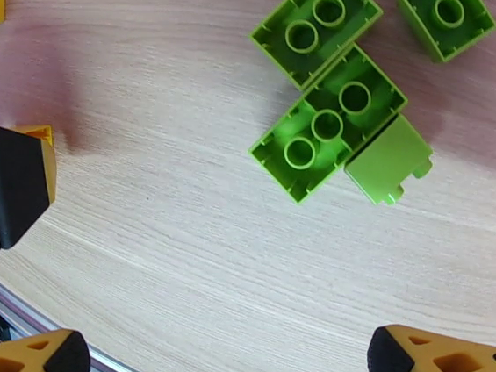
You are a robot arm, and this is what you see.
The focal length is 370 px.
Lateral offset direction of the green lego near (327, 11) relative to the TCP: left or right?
Right.
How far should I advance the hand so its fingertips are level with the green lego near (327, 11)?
~9.0cm.
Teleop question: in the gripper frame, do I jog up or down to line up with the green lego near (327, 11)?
Up.
